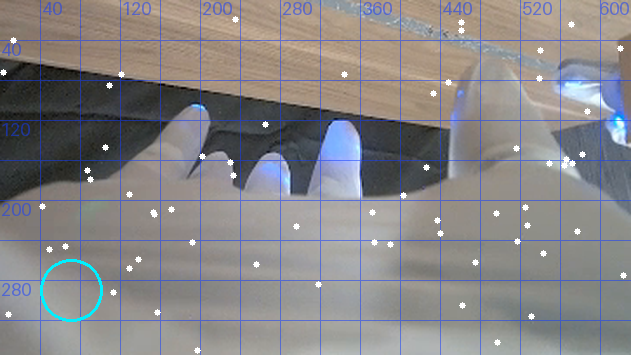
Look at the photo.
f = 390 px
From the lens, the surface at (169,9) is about 36.0cm away.
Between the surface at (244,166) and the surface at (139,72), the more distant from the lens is the surface at (244,166).
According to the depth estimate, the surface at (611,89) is 25.6cm from the camera.
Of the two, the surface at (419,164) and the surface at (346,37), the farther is the surface at (419,164).
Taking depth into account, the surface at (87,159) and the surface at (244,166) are 21.5cm apart.
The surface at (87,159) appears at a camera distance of 47.1cm.
